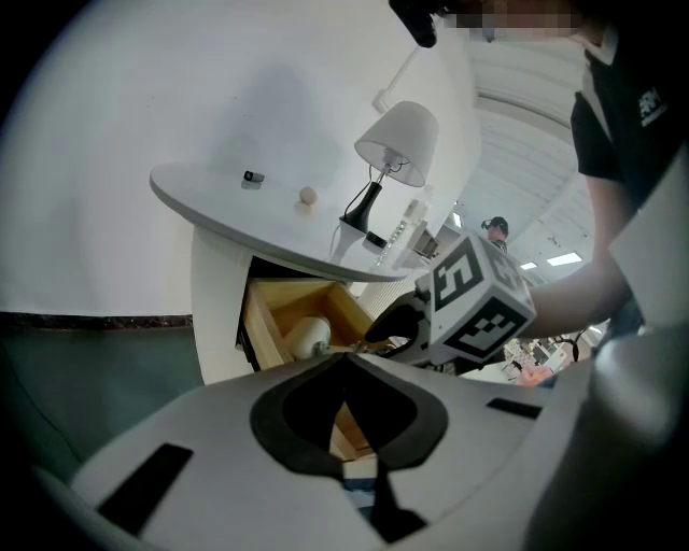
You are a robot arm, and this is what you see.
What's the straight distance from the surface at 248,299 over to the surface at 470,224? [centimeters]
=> 562.2 cm
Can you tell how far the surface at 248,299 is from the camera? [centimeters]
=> 26.0 cm
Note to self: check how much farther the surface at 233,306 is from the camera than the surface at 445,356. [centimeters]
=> 14.1 cm
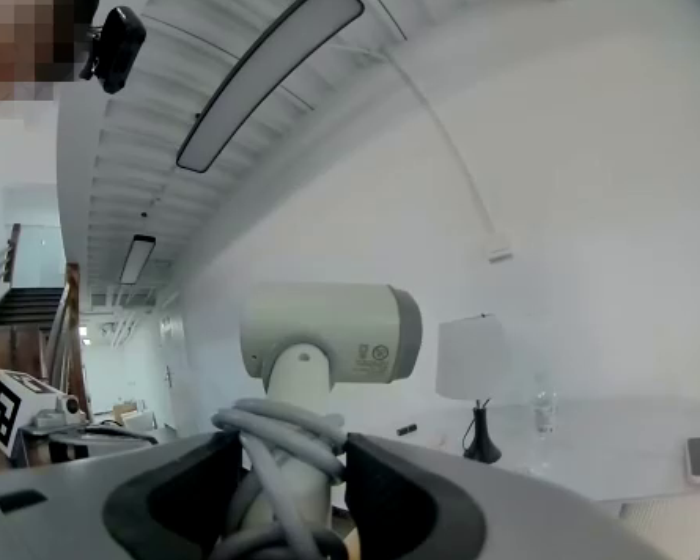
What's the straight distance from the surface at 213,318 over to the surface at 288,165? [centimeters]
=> 165.1 cm
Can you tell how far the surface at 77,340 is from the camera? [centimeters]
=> 156.6 cm
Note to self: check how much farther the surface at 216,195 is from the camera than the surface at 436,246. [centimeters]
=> 112.9 cm
